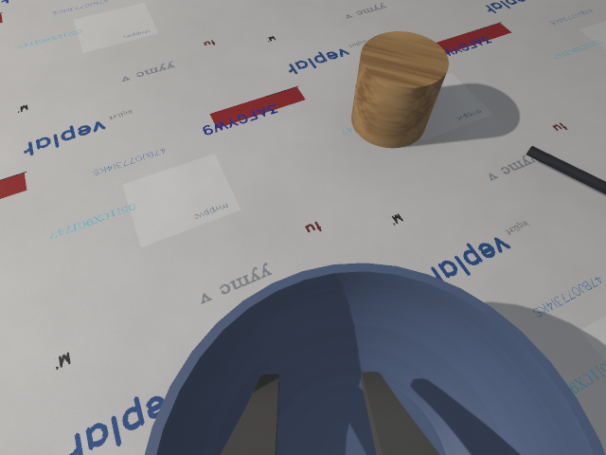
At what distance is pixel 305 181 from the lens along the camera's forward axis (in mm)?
200

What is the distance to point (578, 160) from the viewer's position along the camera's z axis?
20.9cm

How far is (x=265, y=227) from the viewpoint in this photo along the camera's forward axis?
0.186 meters

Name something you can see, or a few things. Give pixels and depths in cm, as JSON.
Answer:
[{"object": "cylinder", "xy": [397, 87], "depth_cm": 17.8}]

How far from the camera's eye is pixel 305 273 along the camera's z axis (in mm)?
125

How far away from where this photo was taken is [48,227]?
186mm

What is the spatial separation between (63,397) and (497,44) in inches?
12.13

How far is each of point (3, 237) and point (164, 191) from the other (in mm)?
75

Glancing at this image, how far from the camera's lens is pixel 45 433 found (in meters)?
0.142

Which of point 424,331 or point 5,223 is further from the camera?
point 5,223

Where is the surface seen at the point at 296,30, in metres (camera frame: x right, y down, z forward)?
(-0.004, -0.133, 0.265)

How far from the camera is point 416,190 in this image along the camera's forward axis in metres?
0.198

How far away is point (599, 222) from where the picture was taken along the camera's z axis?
189mm

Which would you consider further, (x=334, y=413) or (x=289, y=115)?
(x=289, y=115)

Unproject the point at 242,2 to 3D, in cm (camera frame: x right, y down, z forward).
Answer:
(-4.3, -16.2, 28.1)

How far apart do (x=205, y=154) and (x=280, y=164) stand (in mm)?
41

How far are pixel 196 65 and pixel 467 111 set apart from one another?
0.547 ft

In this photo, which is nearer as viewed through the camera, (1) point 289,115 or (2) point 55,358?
(2) point 55,358
